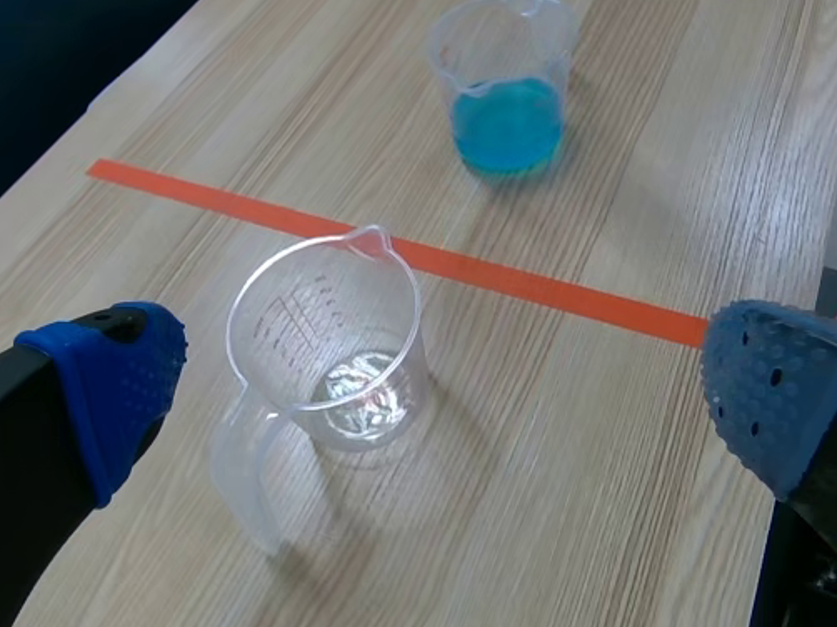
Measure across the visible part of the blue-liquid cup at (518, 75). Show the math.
Physical span ~ 7.5 cm
Opposite edges: (446, 98), (569, 60)
Span in the image = sqrt((569 - 446)**2 + (98 - 60)**2) = 129 px
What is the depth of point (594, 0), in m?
0.540
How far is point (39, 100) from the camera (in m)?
0.655
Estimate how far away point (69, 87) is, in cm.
68.1
